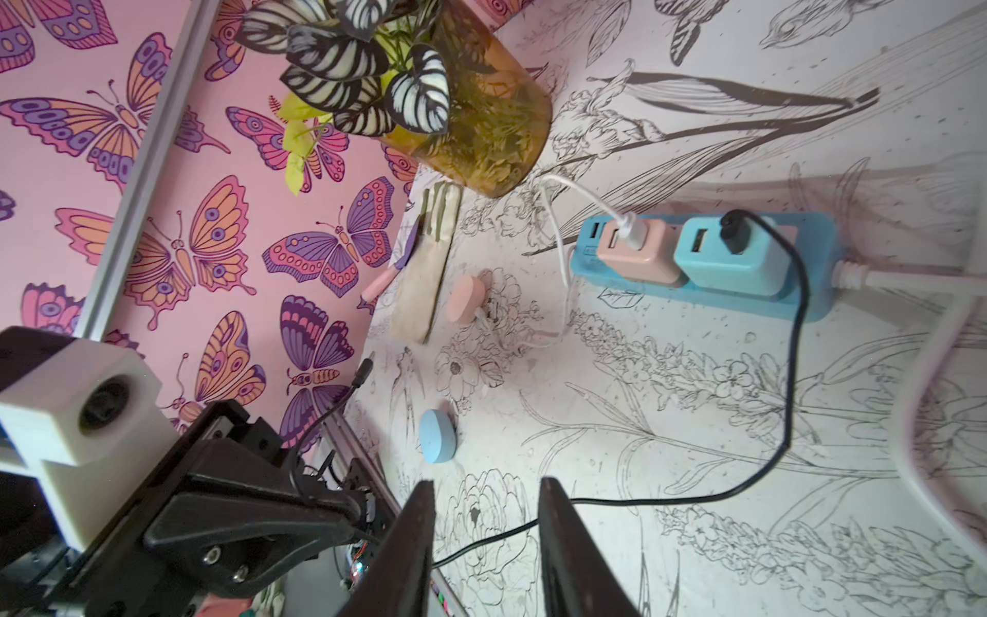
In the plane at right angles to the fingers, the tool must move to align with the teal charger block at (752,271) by twelve centimetres to the right and three centimetres up.
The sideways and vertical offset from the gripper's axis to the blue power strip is seventeen centimetres to the right and four centimetres up.
